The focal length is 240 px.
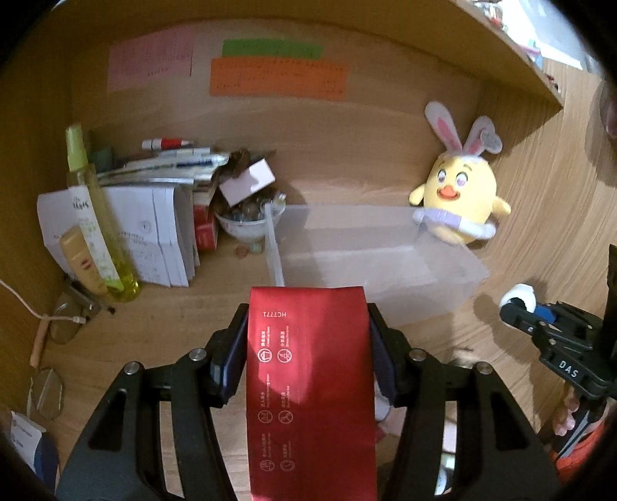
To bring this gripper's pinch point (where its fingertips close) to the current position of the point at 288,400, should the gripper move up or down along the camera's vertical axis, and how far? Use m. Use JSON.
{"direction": "down", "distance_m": 0.022}

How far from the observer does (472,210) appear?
0.336 m

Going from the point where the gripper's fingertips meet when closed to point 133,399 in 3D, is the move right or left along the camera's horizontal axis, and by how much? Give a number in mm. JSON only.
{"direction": "left", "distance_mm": 53}

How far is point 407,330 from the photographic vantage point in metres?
0.255

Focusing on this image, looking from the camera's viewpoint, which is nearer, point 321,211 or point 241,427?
point 241,427

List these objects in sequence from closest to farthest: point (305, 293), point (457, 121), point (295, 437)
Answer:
point (295, 437)
point (305, 293)
point (457, 121)

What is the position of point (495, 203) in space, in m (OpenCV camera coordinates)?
(0.332, -0.083, 0.318)

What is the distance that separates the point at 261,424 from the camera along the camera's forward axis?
2.78 inches

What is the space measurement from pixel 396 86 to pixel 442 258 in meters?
0.304

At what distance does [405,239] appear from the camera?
383mm

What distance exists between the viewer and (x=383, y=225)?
35.3 centimetres

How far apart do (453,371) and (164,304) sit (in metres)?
0.291

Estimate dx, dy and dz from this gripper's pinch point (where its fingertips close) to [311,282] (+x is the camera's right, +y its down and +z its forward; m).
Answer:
(0.004, 0.007, 0.174)

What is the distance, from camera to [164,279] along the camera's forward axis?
259 mm

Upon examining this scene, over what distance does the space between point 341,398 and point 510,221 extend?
1.578 ft

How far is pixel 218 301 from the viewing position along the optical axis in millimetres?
264

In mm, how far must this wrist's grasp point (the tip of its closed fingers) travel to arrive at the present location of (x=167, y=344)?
180

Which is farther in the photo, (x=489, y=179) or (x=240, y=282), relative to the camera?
(x=489, y=179)

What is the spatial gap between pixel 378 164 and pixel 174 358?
1.447 feet

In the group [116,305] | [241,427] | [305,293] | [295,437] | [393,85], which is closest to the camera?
[295,437]

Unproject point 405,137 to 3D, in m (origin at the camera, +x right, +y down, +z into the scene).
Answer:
(0.186, -0.215, 0.391)

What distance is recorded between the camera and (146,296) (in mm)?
249

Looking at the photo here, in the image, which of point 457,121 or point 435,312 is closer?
point 435,312

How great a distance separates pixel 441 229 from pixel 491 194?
0.464ft

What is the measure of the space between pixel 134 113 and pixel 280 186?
0.286 m

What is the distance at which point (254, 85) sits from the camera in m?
0.283

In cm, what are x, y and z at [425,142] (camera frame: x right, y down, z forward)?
(23.6, -21.9, 40.4)
